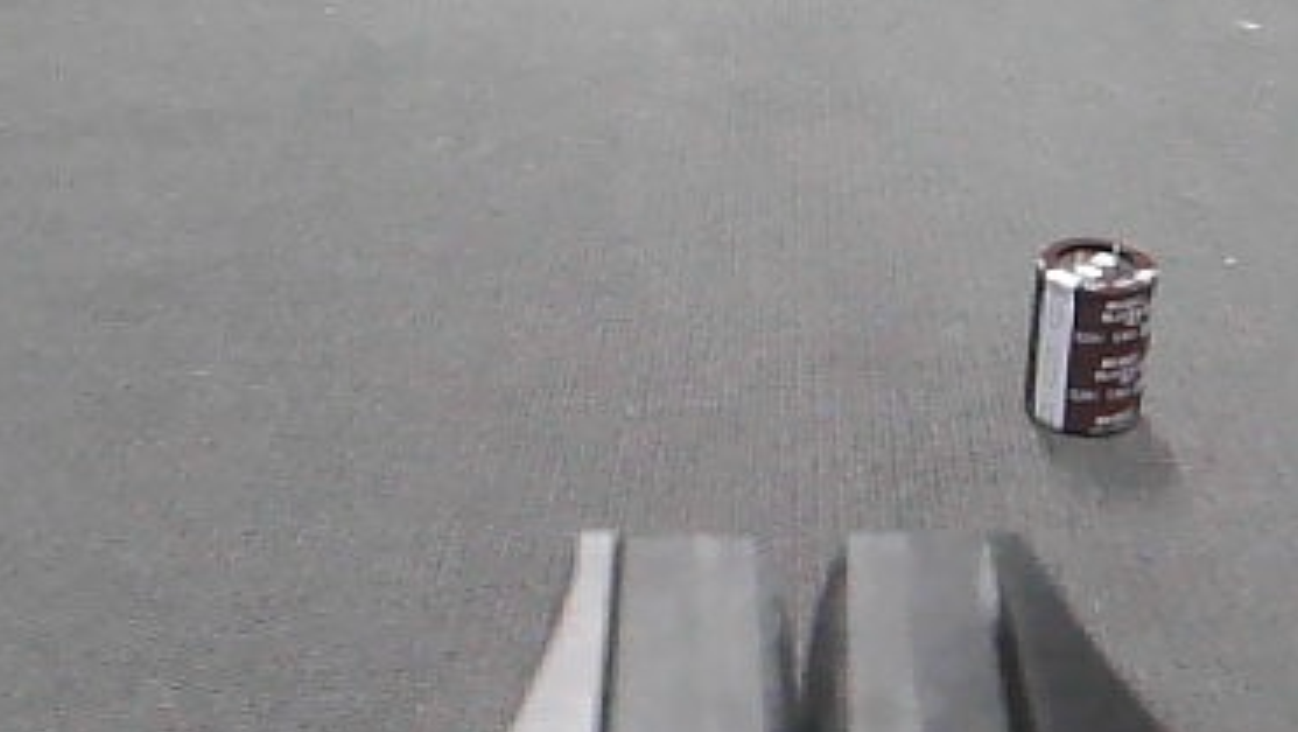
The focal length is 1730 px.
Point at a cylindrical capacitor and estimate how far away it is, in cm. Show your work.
Position in the image: (1089, 334)
Opposite edges: (1079, 437), (1099, 238)
Size in the image = sqrt((1099 - 1079)**2 + (437 - 238)**2) = 200 px
Real size ~ 5.1 cm
Depth = focal length * real size / size in the image = 1730 * 5.1 / 200 = 44.1 cm
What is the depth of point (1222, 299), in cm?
50.7
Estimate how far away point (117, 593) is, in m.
0.367
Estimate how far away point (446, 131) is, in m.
0.608
